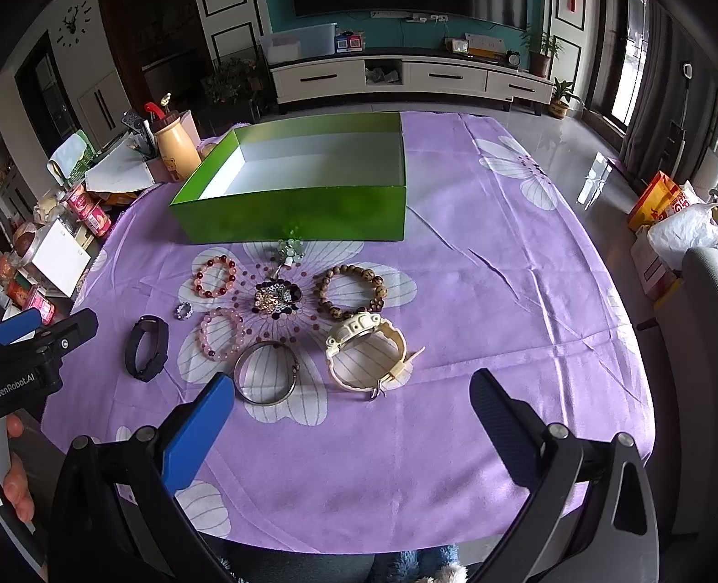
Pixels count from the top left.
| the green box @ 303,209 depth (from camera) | 27.4 cm |
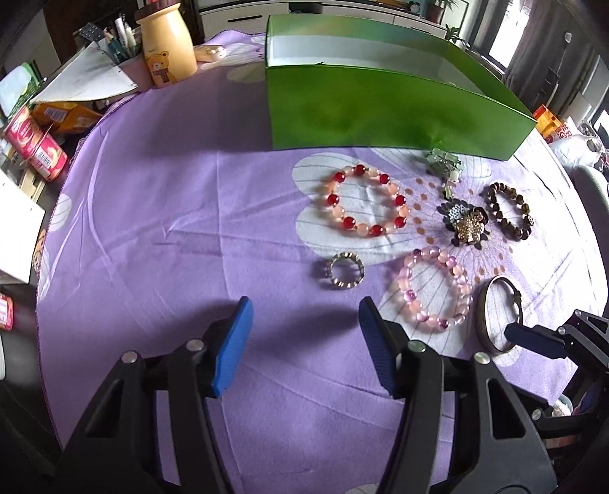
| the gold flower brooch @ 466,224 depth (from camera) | 14.0 cm |
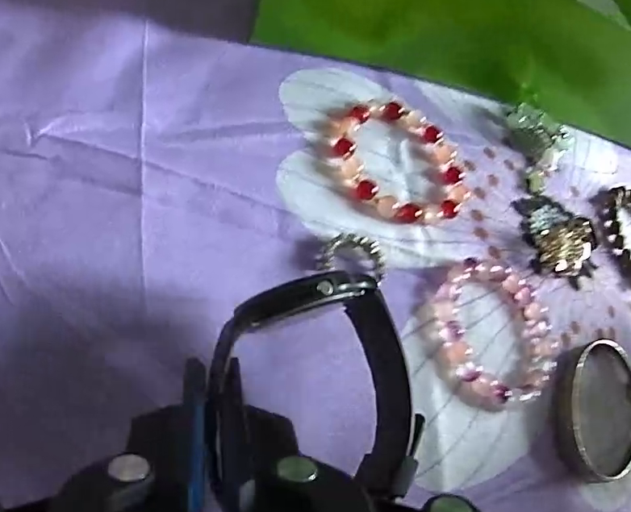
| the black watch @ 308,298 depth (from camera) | 11.4 cm |
